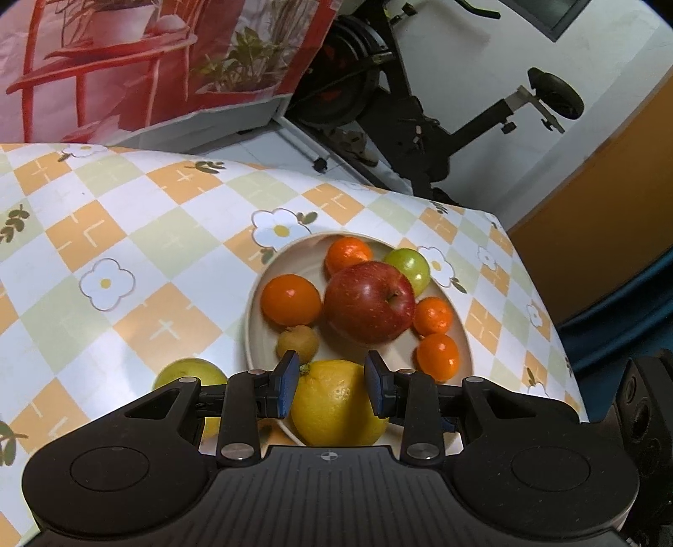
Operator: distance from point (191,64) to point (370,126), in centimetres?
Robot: 72.9
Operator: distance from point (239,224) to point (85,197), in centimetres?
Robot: 14.8
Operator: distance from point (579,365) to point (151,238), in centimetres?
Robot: 96.9
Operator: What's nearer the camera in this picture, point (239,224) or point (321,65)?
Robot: point (239,224)
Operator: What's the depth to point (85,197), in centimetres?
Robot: 20.5
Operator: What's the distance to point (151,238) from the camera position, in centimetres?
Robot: 21.9
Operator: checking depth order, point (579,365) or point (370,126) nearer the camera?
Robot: point (579,365)
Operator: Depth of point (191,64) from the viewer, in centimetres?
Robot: 59.4
